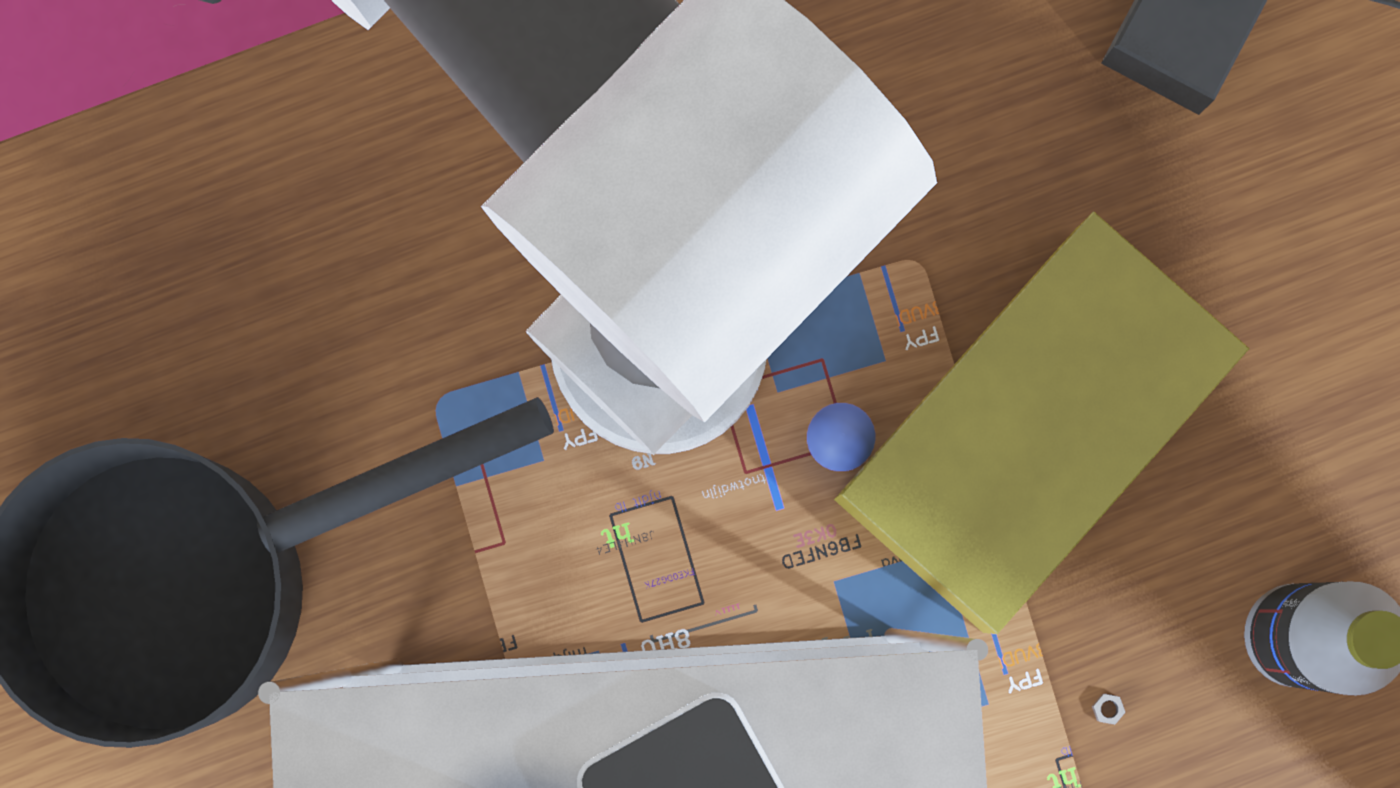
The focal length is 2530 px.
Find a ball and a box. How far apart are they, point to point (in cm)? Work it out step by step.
Ball: at (841, 437), depth ~ 145.0 cm
Box: at (1041, 424), depth ~ 141.9 cm
Difference in the image plane ~ 11.1 cm
Depth difference = 145.0 - 141.9 = 3.1 cm
Total distance = sqrt(difference in the image plane**2 + depth difference**2) = sqrt(11.1**2 + 3.1**2) = 11.5 cm
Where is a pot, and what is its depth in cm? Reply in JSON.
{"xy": [177, 577], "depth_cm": 148.0}
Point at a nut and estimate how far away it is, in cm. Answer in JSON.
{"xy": [1118, 709], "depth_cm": 147.1}
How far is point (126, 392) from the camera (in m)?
1.493
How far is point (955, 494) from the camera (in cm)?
141.6
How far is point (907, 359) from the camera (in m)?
1.494
